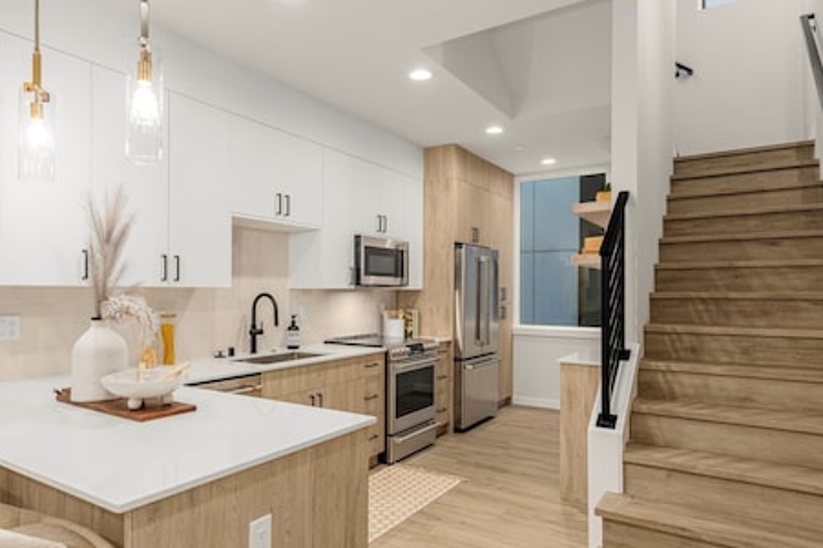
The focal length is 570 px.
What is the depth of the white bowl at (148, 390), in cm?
191.3
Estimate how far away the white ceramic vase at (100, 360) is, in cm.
208.2
